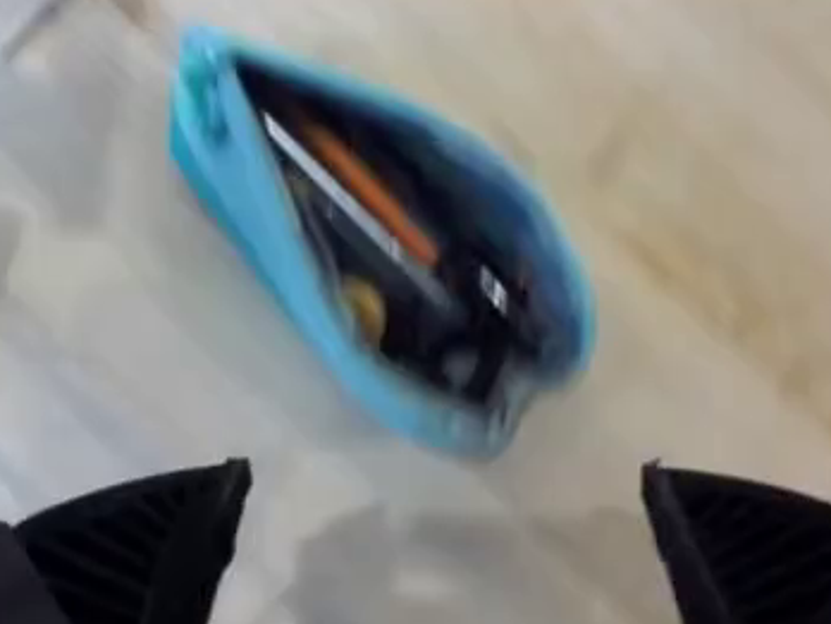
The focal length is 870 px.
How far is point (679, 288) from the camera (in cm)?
44.0
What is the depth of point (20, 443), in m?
0.422
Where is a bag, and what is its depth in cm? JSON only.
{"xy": [452, 400], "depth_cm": 38.7}
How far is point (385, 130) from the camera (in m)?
0.375
